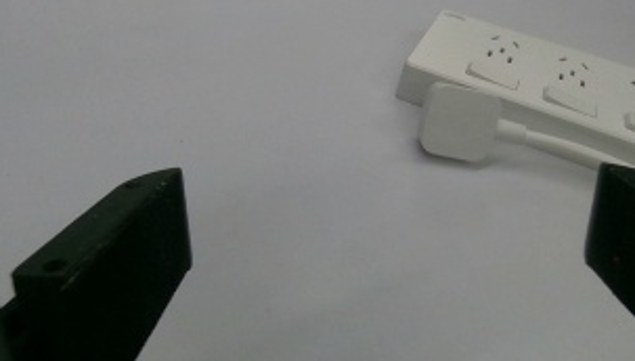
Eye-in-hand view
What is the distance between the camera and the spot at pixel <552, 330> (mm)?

174 mm.

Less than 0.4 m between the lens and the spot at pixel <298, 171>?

Yes.

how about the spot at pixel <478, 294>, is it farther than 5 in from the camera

Yes.

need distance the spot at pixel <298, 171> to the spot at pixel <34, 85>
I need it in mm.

154 mm.

